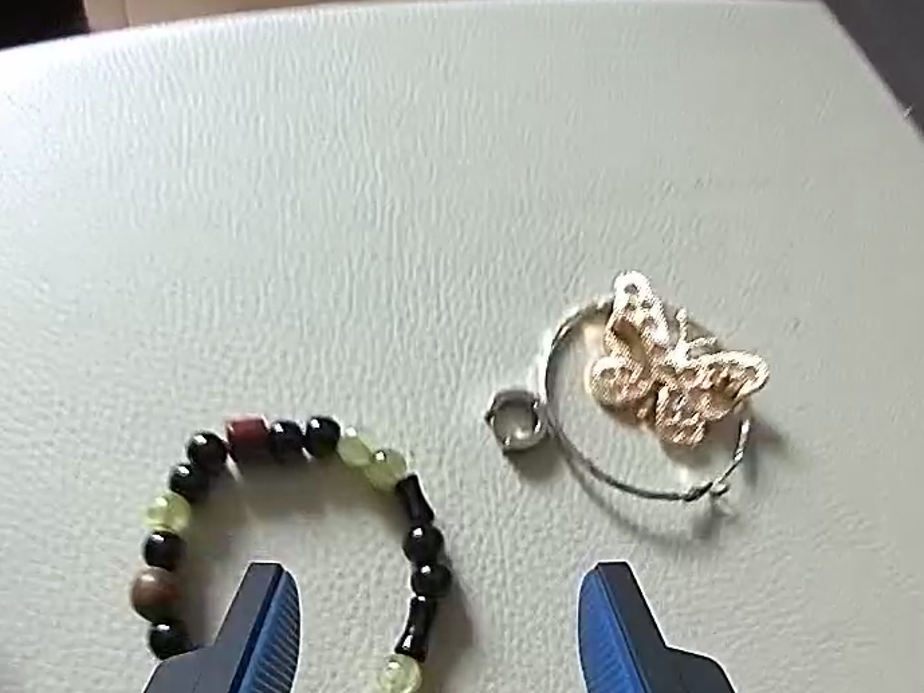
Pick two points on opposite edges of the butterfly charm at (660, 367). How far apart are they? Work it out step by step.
True span ≈ 3.5 cm
Edges: (604, 327), (730, 416)
Span in the image = sqrt((730 - 604)^2 + (416 - 327)^2) = 154 px
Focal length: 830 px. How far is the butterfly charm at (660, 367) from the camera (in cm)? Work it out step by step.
Distance from the camera = focal length * true span / span in the image = 830 * 3.5 / 154 = 18.9 cm
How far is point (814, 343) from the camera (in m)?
0.195
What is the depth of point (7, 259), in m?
0.160
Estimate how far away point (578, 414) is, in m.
0.173
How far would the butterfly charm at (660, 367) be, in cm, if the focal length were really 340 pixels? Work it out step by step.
Distance from the camera = focal length * true span / span in the image = 340 * 3.5 / 154 = 7.7 cm
